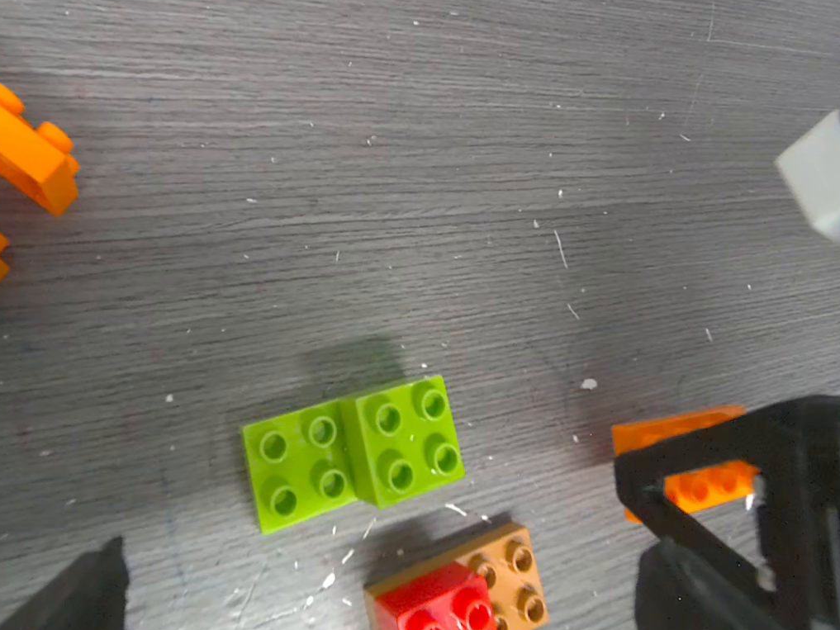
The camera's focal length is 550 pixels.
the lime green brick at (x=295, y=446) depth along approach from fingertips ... 7.2cm.
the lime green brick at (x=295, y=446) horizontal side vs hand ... Left.
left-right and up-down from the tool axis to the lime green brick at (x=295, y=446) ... 2.4cm left, then 3.8cm down.
